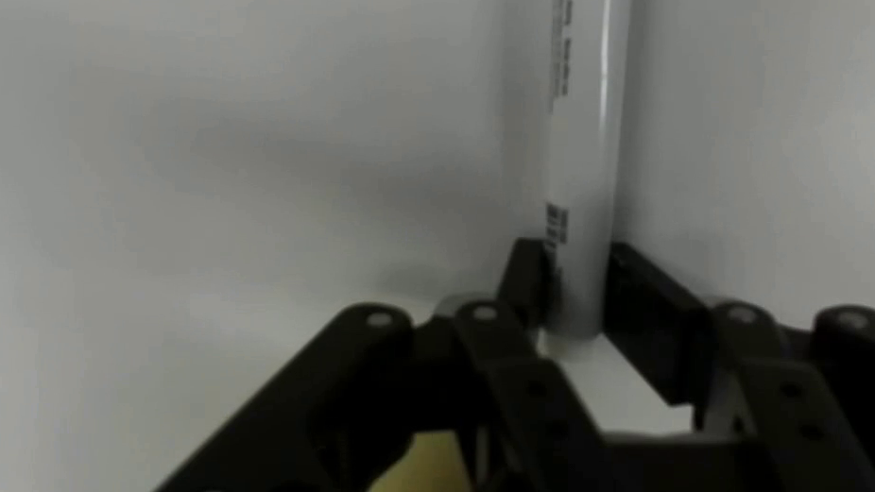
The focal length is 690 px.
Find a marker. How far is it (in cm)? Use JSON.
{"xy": [574, 115], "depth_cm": 14.5}
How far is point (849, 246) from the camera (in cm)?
16.7
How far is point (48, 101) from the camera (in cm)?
15.8
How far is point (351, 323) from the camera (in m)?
0.122
